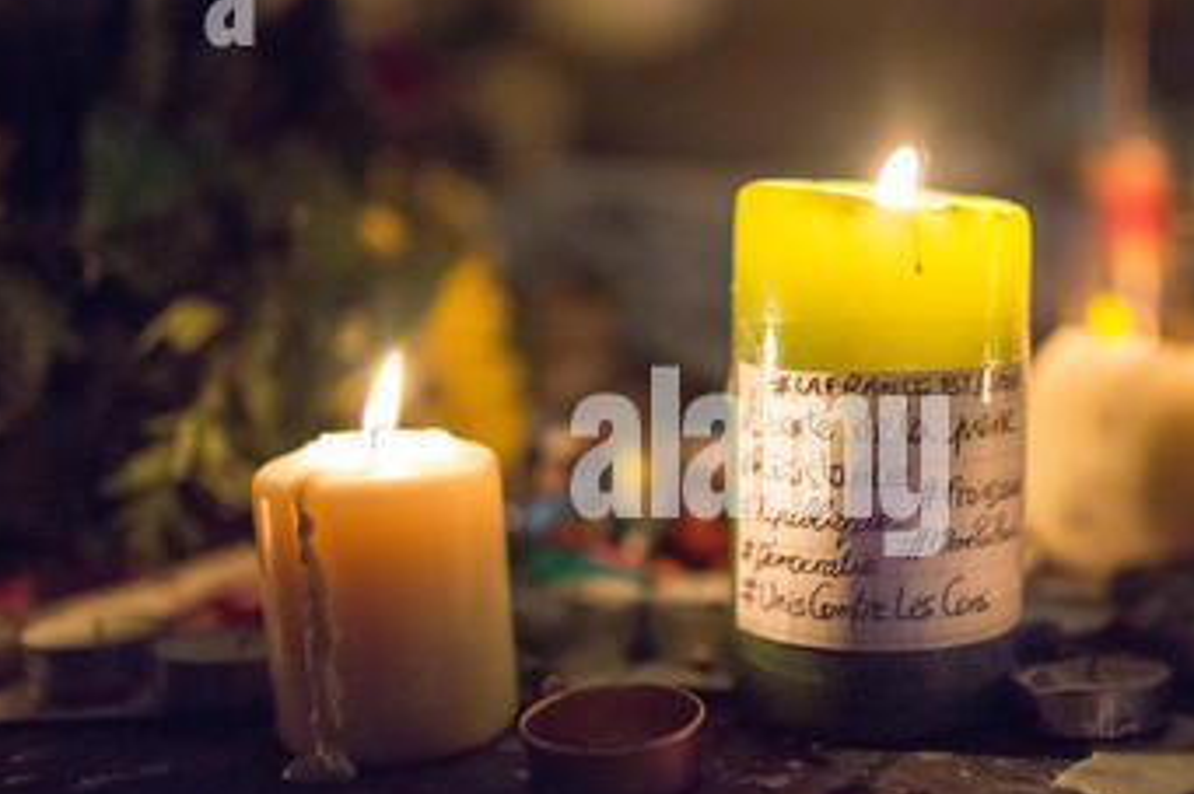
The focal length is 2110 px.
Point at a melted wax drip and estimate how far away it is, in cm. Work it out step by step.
Location: (320, 673)
Opposite edges: (302, 487), (327, 781)
Size in the image = sqrt((327 - 302)^2 + (781 - 487)^2) = 295 px
Real size: about 6.5 cm
Distance from the camera = focal length * real size / size in the image = 2110 * 6.5 / 295 = 46.5 cm
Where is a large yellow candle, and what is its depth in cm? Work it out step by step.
Location: (908, 344)
Opposite edges: (880, 736), (894, 155)
Size in the image = sqrt((894 - 880)^2 + (736 - 155)^2) = 581 px
Real size: about 13.0 cm
Distance from the camera = focal length * real size / size in the image = 2110 * 13.0 / 581 = 47.2 cm
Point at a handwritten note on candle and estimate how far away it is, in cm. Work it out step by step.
Location: (845, 547)
Opposite edges: (740, 547), (1020, 484)
Size in the image = sqrt((1020 - 740)^2 + (547 - 484)^2) = 287 px
Real size: about 6.4 cm
Distance from the camera = focal length * real size / size in the image = 2110 * 6.4 / 287 = 47.1 cm
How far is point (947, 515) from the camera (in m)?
0.470
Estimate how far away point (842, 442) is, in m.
0.465
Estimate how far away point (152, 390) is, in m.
0.581
